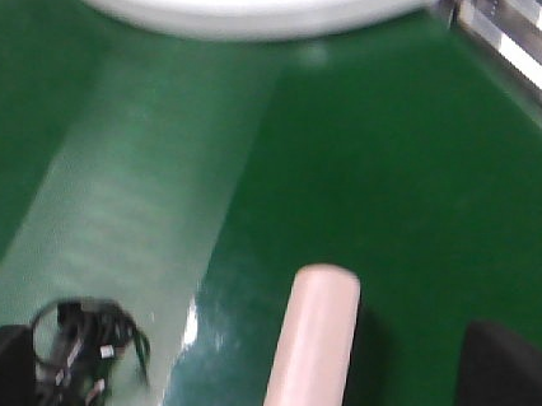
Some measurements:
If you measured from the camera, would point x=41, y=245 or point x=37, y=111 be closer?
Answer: Point x=41, y=245.
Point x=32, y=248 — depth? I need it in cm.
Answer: 45 cm.
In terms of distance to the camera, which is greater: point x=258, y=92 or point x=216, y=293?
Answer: Point x=258, y=92.
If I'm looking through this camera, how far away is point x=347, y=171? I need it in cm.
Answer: 45 cm.
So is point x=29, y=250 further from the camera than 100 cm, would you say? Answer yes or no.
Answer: No.
